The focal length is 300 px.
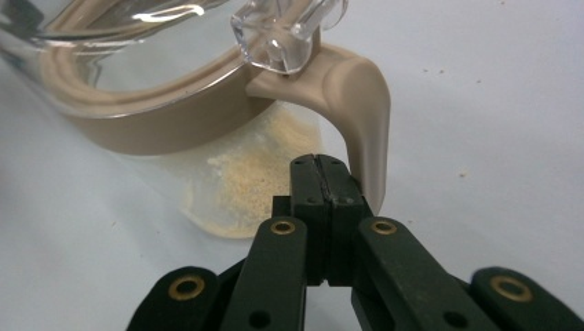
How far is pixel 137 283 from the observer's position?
0.143 m

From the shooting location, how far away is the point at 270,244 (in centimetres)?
6.3

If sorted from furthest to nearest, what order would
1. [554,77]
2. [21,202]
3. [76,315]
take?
[21,202], [554,77], [76,315]

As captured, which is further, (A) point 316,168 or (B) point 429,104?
(B) point 429,104

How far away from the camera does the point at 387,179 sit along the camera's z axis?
0.483ft

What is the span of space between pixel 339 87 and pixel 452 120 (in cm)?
11.1

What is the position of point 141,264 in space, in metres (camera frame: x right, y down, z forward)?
(-0.075, 0.049, 0.148)

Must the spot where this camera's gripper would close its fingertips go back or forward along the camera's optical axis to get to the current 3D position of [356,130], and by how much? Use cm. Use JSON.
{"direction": "back", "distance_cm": 3.3}

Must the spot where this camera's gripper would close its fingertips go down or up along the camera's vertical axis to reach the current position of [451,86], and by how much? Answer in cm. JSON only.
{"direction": "up", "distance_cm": 5.2}

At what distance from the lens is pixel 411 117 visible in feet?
0.540

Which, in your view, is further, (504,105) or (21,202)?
(21,202)

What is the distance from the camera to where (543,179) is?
13.4cm

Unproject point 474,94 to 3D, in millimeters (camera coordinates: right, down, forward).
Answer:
(101, -39, 165)

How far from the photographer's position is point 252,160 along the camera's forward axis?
6.47 inches

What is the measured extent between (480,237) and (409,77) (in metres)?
0.099

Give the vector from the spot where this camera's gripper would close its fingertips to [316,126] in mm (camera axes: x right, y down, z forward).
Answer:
(5, -29, 60)

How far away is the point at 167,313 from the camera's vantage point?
4.8 cm

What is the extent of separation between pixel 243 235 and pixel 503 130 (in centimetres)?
14.1

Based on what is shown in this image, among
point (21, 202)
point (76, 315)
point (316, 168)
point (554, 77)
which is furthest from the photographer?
point (21, 202)

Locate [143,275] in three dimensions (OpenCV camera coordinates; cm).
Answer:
(-7.2, 5.3, 14.5)

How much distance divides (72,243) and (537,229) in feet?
0.740

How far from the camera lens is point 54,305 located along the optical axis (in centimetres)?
14.5

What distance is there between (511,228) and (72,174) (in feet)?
0.793

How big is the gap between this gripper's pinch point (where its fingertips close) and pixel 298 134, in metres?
0.063

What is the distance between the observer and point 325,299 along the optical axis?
124 mm

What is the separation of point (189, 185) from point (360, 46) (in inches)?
5.62

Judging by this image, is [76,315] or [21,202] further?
[21,202]
